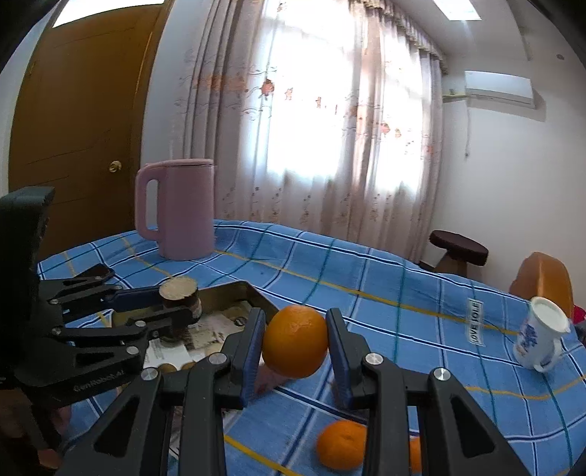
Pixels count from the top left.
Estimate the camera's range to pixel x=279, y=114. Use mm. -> 1083 mm
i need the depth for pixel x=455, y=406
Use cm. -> 4.5 cm
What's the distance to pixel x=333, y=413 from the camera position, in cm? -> 17.2 cm
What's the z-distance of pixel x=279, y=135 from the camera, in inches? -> 44.5 in
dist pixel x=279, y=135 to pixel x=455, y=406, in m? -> 1.241 m
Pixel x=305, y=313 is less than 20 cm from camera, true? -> Yes
